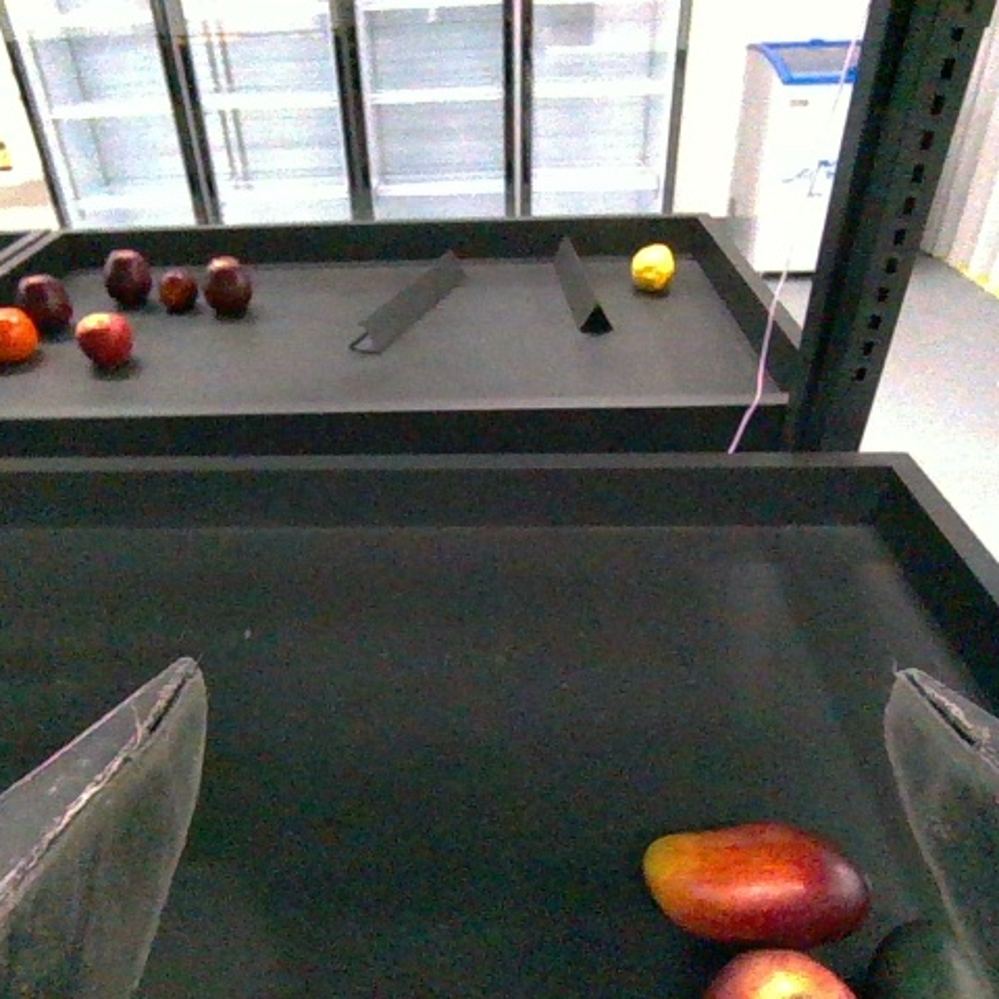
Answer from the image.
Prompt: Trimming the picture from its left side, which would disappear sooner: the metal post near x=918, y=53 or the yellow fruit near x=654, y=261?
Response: The yellow fruit.

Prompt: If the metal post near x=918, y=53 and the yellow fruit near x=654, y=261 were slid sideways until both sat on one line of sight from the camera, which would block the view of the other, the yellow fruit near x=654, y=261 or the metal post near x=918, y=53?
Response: The metal post.

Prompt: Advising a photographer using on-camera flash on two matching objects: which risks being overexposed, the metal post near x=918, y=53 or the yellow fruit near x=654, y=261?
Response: The metal post.

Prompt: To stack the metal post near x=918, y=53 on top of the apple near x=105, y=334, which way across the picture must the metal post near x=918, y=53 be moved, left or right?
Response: Left.

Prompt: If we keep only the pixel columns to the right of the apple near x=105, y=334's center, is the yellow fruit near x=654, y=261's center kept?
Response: Yes.

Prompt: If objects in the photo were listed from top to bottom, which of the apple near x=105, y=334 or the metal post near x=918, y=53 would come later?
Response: The apple.

